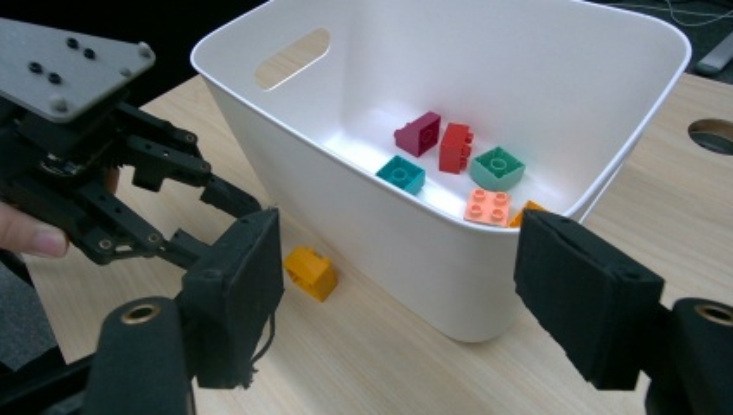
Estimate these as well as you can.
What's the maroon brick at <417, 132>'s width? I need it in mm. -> 41 mm
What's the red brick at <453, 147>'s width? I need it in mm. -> 27 mm
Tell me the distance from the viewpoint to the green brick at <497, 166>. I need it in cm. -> It's roughly 32.2 cm from the lens.
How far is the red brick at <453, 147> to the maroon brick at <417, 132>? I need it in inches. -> That's roughly 1.5 in.
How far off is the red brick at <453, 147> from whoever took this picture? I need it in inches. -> That's 12.6 in.
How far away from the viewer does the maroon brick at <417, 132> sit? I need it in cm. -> Close to 33.6 cm.
